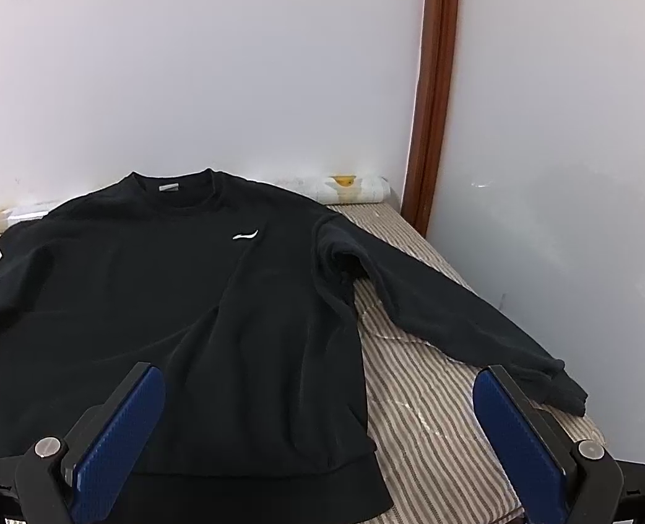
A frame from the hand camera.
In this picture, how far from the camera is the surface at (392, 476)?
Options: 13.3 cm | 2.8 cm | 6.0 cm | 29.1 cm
29.1 cm
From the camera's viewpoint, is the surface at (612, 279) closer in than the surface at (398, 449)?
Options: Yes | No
No
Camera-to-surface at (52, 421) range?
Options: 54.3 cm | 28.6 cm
28.6 cm
